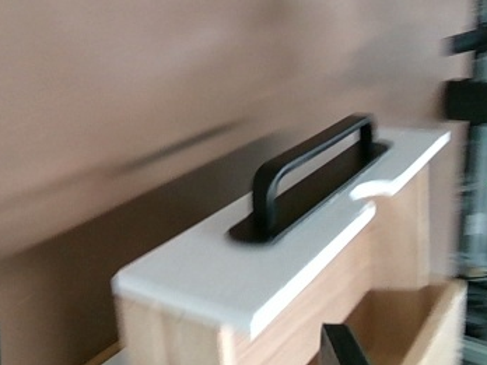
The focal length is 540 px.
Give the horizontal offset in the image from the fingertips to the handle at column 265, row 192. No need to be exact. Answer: right: 5 cm
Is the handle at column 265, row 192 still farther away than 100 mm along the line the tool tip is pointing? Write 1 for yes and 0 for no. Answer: 1
